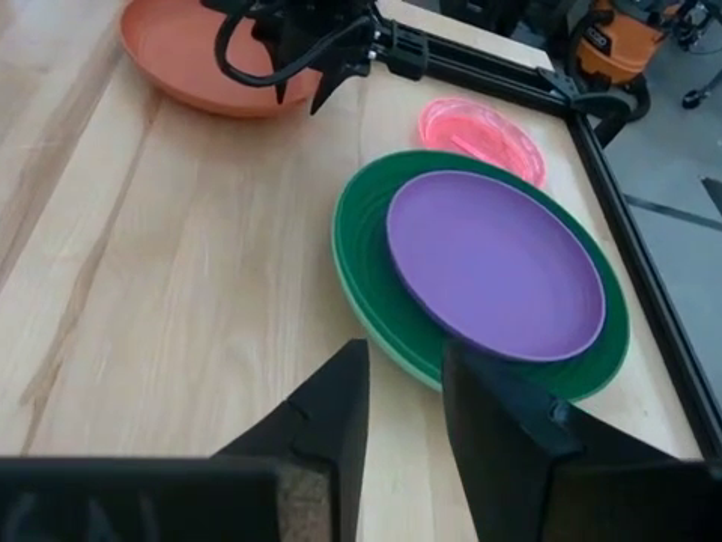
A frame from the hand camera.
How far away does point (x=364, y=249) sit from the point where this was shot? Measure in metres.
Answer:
approx. 0.362 metres
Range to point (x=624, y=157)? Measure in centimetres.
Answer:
approx. 241.3 centimetres
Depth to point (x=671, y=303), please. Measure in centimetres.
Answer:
approx. 47.8 centimetres
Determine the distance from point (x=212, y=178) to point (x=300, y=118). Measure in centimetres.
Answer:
approx. 12.7 centimetres
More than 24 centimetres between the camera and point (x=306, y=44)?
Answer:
yes
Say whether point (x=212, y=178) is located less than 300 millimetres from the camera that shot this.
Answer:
no
